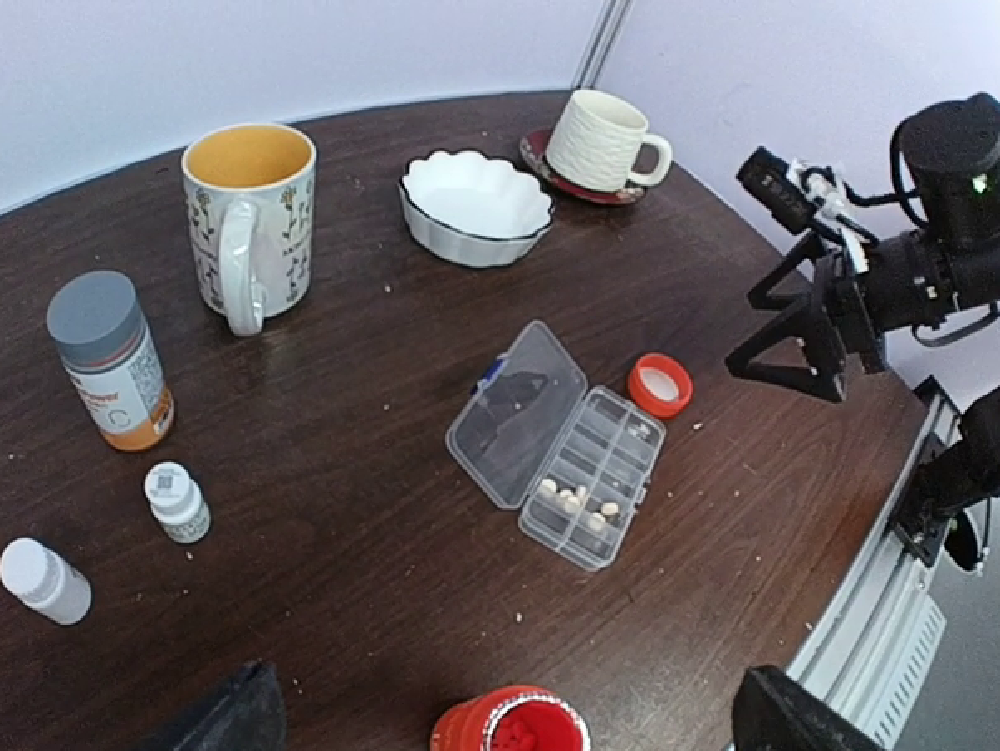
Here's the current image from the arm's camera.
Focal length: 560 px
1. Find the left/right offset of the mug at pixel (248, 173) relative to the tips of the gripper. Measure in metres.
About 0.186 metres to the left.
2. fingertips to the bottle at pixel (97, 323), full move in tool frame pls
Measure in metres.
Move 0.203 metres to the left, 0.036 metres up and 0.157 metres forward.
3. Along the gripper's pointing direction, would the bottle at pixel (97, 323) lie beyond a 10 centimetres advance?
yes
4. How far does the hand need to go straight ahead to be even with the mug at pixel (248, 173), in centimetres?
Approximately 31.7 centimetres.
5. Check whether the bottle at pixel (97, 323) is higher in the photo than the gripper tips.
Yes.
